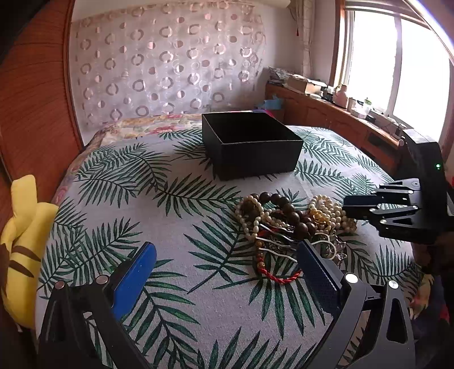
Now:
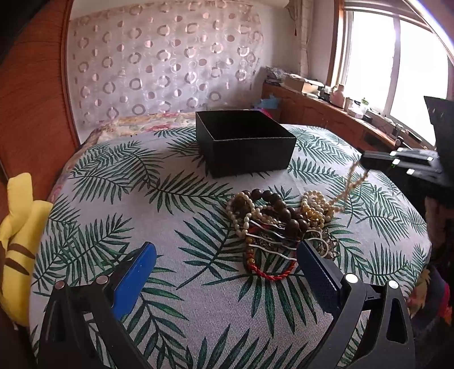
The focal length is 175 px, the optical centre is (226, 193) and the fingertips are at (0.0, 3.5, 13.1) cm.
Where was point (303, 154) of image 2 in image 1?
[309, 156]
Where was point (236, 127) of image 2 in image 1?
[242, 130]
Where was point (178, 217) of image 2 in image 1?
[187, 221]
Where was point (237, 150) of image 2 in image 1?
[246, 153]
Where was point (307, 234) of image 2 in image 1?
[314, 236]
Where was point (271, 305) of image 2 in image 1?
[281, 308]
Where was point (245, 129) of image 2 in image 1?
[251, 131]
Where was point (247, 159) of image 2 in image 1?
[255, 162]
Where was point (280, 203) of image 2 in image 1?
[289, 206]
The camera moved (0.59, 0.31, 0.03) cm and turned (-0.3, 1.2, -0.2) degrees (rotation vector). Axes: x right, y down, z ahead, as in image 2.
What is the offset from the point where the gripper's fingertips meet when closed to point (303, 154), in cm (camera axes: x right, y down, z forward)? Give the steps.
In image 1: (309, 156)
Lens distortion: too large to triangulate
Estimated depth ≈ 31.3 cm
Right of the camera ≈ 15.1 cm
Down from the camera ≈ -7.6 cm
From the fingertips = (right, down, depth) − fingertips = (15.1, -7.6, 31.3) − (0.0, 3.5, 13.1) = (15.1, -11.1, 18.2) cm
If I closed now, would that point be between the fingertips? no
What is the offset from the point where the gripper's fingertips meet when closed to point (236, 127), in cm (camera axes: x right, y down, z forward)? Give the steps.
In image 1: (242, 130)
Lens distortion: small
Corrected for the turn = (242, 130) rotated by (0.3, -1.2, 0.2) degrees = (239, 129)
Parallax in x = 239 − 236 = 3 px, too small to triangulate
Estimated depth ≈ 31.4 cm
Right of the camera ≈ 1.8 cm
Down from the camera ≈ -12.3 cm
From the fingertips = (right, down, depth) − fingertips = (1.8, -12.3, 31.4) − (0.0, 3.5, 13.1) = (1.8, -15.8, 18.3) cm
If I closed now, would that point be between the fingertips? no
